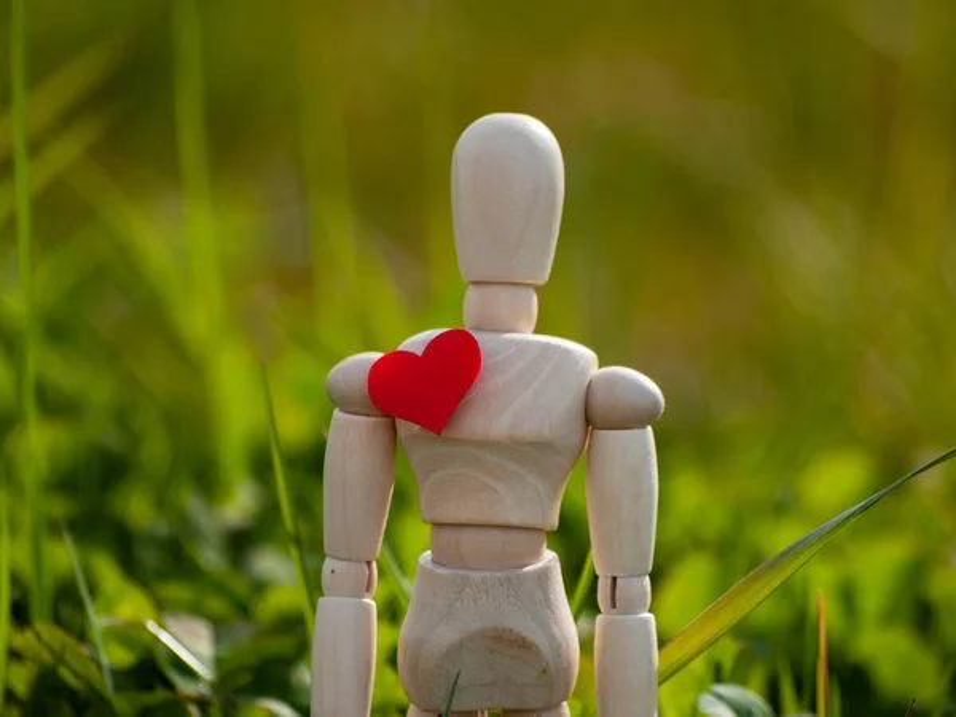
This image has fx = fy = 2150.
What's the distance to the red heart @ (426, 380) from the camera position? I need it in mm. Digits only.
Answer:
446
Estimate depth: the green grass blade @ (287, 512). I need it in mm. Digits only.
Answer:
486
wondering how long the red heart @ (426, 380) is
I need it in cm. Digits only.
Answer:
2.5
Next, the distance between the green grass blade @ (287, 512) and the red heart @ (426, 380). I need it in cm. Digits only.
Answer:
5.9
